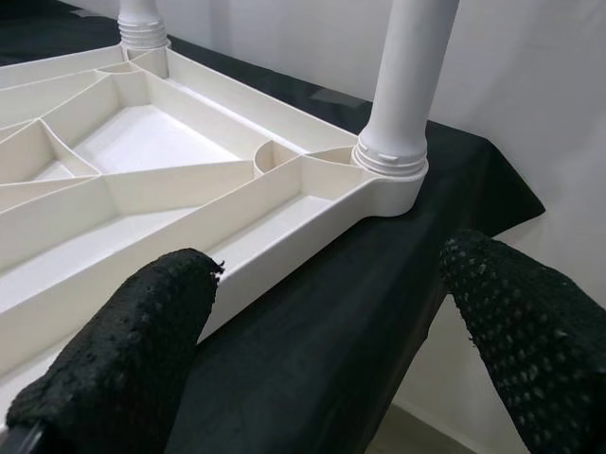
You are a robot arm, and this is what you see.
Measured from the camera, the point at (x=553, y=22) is 0.36m away.
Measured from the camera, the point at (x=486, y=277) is 0.08m away.
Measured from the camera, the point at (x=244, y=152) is 0.36m away.
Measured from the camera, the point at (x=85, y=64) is 0.43m away.
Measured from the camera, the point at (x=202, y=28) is 0.61m away.
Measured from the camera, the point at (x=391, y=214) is 0.31m away.
